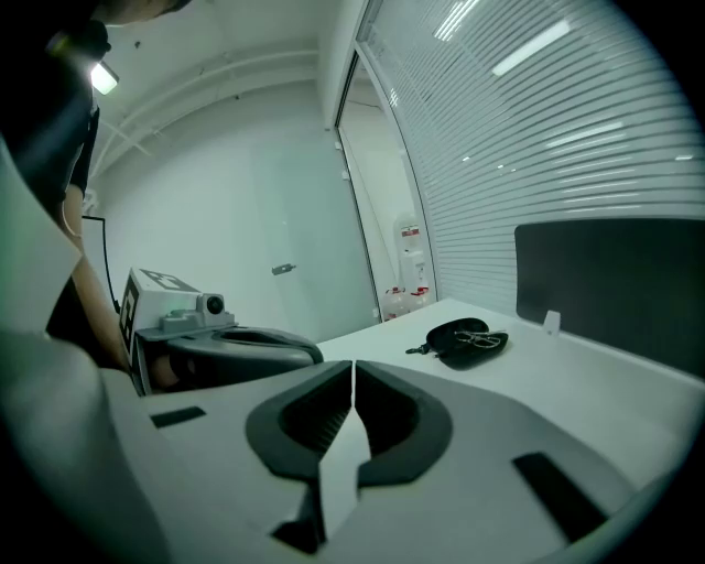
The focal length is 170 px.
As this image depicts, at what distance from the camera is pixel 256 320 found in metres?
1.356

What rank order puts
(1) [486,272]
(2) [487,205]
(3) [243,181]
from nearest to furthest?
(2) [487,205]
(1) [486,272]
(3) [243,181]

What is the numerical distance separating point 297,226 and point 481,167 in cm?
132.7

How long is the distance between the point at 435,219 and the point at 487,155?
0.296 meters

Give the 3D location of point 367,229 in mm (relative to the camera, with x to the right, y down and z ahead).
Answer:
(132, -537, 1664)

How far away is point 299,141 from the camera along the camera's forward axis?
126.1 cm

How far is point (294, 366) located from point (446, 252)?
0.645m

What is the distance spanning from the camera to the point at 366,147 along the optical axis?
1580mm

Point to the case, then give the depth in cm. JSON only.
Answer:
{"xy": [467, 342], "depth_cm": 30.9}

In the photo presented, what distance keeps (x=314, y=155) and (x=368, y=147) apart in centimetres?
70.2

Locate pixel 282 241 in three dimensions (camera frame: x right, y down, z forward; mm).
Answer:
(-618, -342, 1338)

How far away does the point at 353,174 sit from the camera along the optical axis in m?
1.458

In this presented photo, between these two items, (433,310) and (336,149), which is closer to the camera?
(433,310)

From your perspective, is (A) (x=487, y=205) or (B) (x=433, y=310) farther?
(B) (x=433, y=310)

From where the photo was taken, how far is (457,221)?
1.593ft

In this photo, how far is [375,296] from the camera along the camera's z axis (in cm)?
155.7

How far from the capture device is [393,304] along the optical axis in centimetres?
168.2

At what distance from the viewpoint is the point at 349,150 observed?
1.459 metres
